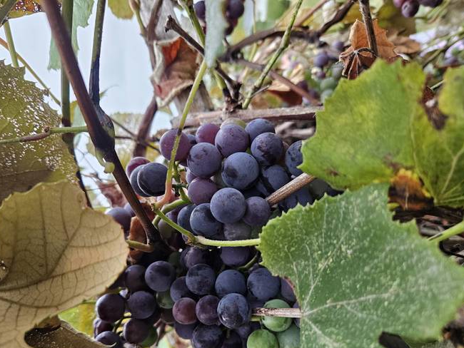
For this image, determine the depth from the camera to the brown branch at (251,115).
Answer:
about 322 millimeters
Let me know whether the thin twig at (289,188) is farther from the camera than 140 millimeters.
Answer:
yes
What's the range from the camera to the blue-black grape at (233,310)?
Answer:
about 237 millimeters
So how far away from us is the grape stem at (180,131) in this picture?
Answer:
about 244 millimeters
